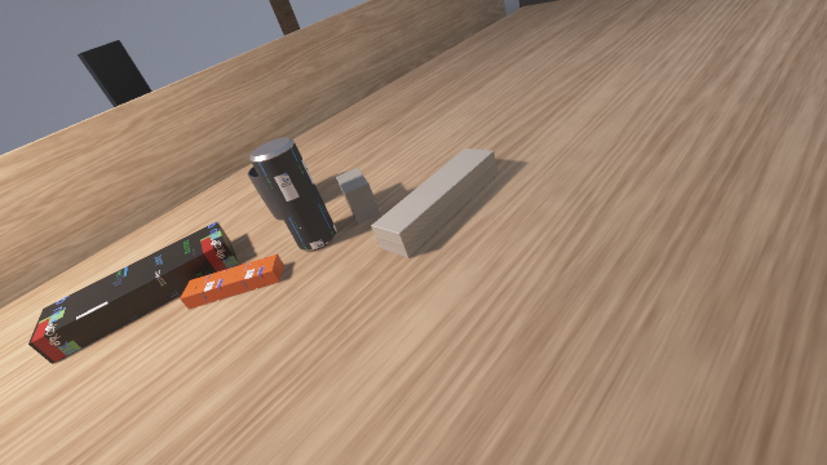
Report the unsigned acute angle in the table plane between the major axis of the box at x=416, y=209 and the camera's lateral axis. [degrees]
~48 degrees
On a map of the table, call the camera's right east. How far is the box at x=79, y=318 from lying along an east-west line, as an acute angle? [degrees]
~30 degrees
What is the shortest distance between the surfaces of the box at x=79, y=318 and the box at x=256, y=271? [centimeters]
~1.3cm
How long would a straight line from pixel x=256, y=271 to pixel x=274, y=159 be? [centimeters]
~13.3cm
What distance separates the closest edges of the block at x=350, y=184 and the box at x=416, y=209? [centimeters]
~5.6cm
